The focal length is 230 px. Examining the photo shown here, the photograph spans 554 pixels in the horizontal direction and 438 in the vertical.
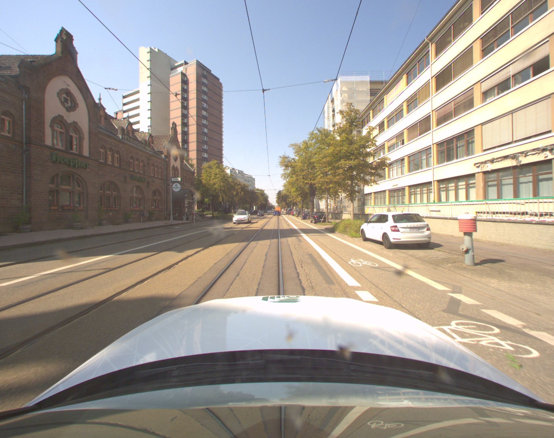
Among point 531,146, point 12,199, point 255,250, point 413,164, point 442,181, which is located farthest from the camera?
point 413,164

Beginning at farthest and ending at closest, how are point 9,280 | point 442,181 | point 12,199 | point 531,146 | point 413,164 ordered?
point 413,164, point 442,181, point 531,146, point 12,199, point 9,280

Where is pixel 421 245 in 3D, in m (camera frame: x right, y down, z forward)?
(5.79, 1.03, 9.40)

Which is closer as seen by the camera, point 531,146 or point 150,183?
point 531,146

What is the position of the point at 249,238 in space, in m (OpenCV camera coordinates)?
(-1.52, 1.05, 13.06)

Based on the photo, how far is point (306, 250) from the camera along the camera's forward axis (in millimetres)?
8897

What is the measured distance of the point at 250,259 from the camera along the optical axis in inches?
293

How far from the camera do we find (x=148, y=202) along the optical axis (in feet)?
88.2

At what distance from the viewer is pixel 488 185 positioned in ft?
66.7

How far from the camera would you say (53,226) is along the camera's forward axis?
49.7 feet

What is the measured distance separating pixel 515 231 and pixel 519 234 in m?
0.16

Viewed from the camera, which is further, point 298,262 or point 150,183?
point 150,183

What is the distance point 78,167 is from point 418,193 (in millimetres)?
35876

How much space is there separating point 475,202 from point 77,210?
3273 cm

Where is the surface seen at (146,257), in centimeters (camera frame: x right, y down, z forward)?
(-446, 127, 804)

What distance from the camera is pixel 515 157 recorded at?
17398 mm

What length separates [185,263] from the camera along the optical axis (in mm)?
6929

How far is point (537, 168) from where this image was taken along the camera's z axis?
16415 millimetres

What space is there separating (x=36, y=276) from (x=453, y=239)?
1500 cm

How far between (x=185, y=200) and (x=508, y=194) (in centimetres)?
3358

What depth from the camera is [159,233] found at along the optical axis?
688 inches

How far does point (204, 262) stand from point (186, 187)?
112 ft

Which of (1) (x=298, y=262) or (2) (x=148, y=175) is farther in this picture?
(2) (x=148, y=175)
